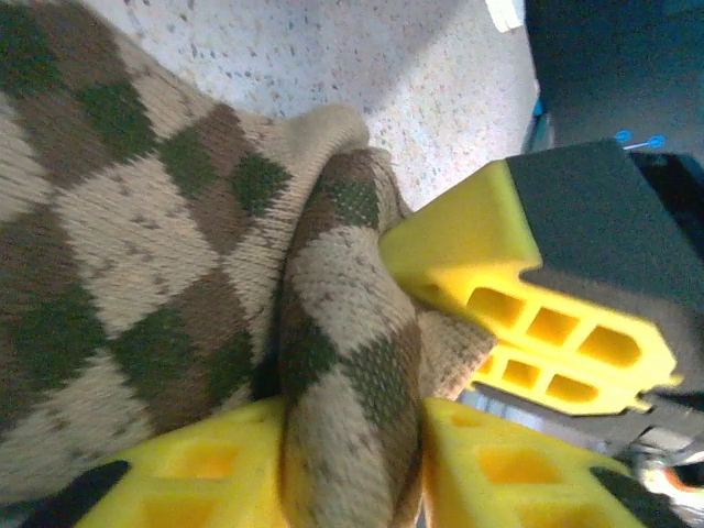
[INFO] point (x=235, y=327) depth estimate: 3.7 in.
[INFO] Euclidean distance point (x=158, y=83) to point (x=409, y=475): 3.6 in.
[INFO] sensor-to-point (x=409, y=475) distance: 3.0 in.
[INFO] point (x=490, y=144) depth (from camera): 12.7 in.
[INFO] lens-to-point (x=158, y=83) distance: 3.5 in.
[INFO] point (x=558, y=248) camera range: 3.2 in.
